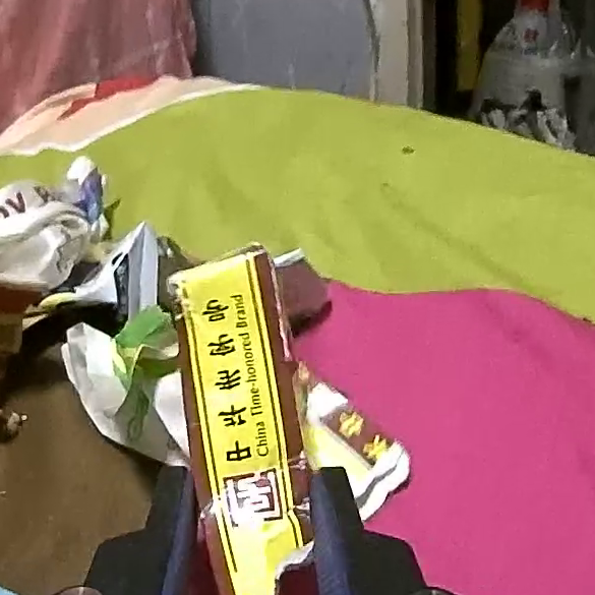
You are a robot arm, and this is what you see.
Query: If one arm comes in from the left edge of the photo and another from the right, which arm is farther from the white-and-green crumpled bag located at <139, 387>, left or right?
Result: right
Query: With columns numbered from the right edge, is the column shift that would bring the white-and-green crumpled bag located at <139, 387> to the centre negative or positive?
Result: negative
